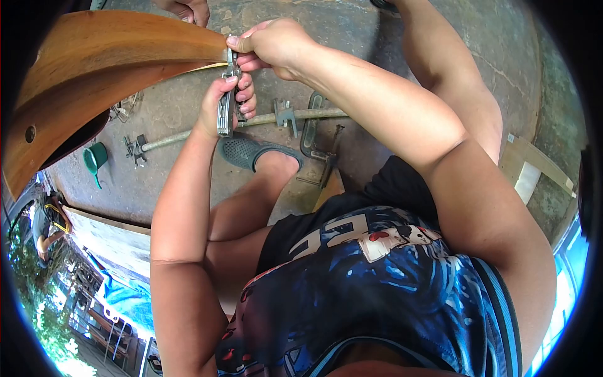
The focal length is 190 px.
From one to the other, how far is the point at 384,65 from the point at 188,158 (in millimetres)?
580

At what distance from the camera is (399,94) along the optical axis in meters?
0.179

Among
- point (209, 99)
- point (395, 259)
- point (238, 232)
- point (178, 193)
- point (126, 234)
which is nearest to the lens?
point (395, 259)

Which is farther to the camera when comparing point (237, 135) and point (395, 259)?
point (237, 135)

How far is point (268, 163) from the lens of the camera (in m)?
0.540

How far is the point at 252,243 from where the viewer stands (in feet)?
1.198

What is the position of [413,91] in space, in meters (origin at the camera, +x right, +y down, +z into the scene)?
(0.138, -0.122, 0.175)

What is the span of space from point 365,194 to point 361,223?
0.152m

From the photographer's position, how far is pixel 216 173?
70.0 cm

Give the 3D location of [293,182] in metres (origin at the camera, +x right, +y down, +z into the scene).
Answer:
(-0.012, -0.046, 0.713)

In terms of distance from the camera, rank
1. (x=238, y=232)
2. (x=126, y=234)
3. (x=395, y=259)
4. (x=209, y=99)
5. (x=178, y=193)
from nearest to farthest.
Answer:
(x=395, y=259) < (x=209, y=99) < (x=178, y=193) < (x=238, y=232) < (x=126, y=234)

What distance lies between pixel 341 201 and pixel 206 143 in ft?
0.982

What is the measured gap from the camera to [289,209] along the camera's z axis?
2.556 ft

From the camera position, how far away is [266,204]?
48.4 cm

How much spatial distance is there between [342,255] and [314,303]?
0.183 feet

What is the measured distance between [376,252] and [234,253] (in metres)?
0.265

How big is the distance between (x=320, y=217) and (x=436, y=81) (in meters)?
0.370

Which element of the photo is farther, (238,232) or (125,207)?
(125,207)

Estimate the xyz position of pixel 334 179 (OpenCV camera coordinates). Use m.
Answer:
(0.122, -0.048, 0.618)

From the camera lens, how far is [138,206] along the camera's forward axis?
0.834 meters

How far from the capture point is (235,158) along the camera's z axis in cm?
59.3

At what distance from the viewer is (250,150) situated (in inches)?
22.13
